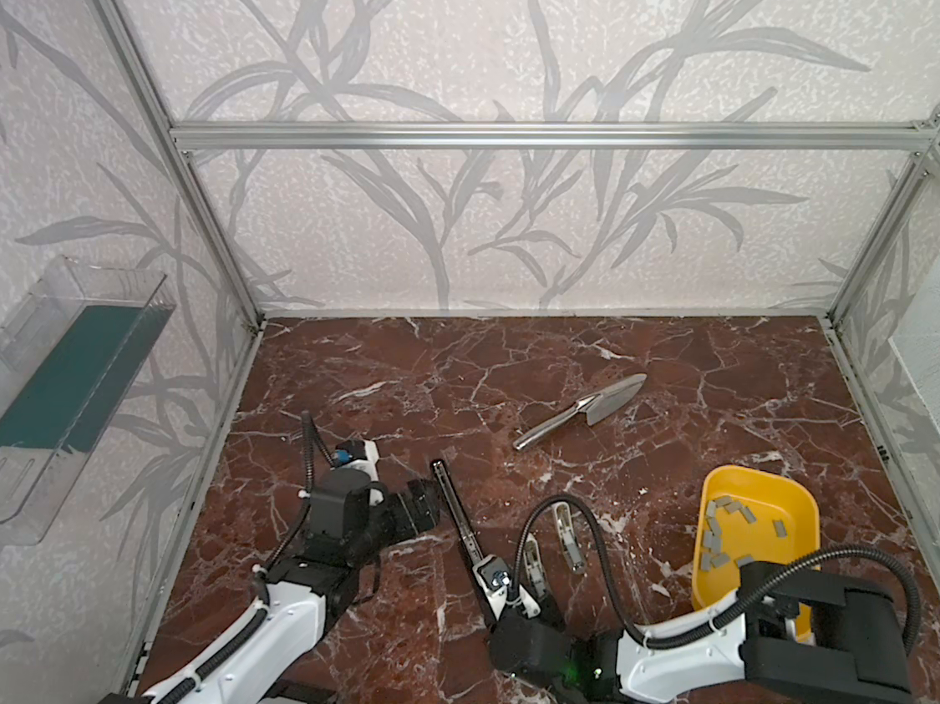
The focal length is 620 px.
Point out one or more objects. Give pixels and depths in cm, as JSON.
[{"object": "green sponge in bin", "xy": [82, 391], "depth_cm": 64.2}, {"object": "silver metal trowel", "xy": [597, 405], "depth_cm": 108.1}]
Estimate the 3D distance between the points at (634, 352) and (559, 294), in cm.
19.4
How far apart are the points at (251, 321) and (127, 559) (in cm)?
51.9
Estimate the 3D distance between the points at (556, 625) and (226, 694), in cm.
42.8
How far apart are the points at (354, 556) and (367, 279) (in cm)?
65.6
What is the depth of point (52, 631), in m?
0.754
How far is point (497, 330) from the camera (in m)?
1.218
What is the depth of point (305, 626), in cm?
58.4
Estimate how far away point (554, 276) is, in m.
1.220
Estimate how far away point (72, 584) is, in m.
0.790
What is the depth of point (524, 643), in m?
0.638
